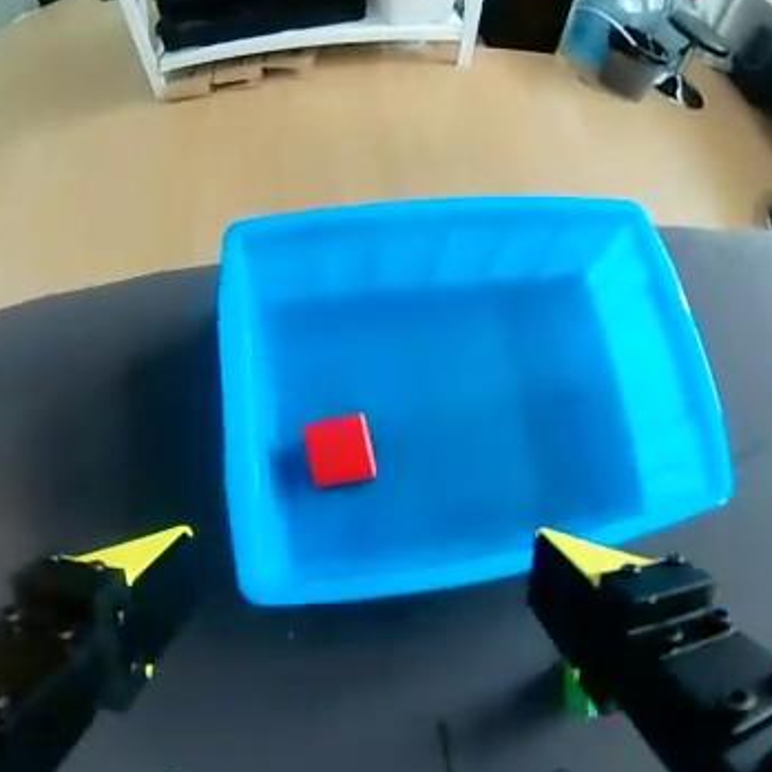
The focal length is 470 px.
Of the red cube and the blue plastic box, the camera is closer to the red cube.
